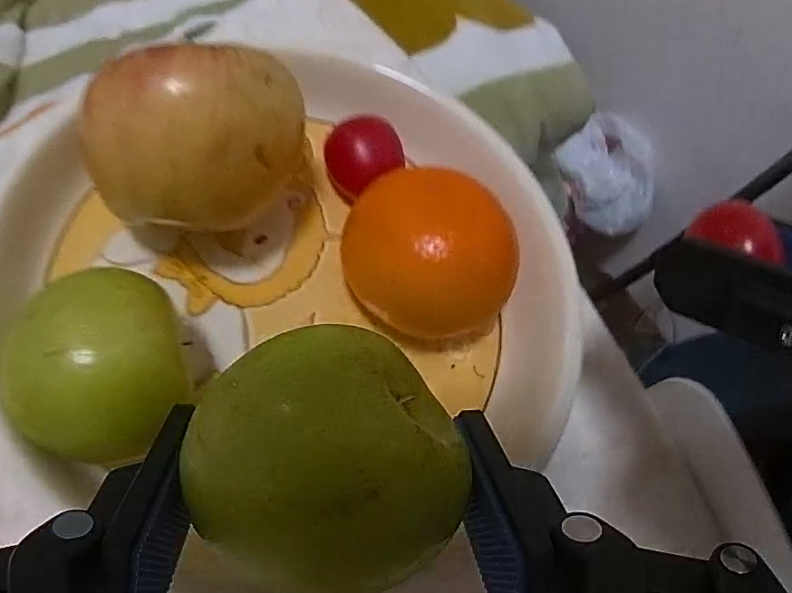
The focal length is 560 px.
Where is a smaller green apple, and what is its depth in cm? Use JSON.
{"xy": [90, 367], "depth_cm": 12.3}
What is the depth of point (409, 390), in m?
0.094
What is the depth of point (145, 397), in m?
0.130
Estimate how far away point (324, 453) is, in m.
0.078
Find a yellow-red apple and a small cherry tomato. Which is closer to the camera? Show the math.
Yellow-red apple: at (194, 136), depth ≈ 14.3 cm
Small cherry tomato: at (363, 154), depth ≈ 19.6 cm
Compare the depths: 14.3 < 19.6
Answer: yellow-red apple
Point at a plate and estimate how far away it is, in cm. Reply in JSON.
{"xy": [552, 303], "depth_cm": 17.7}
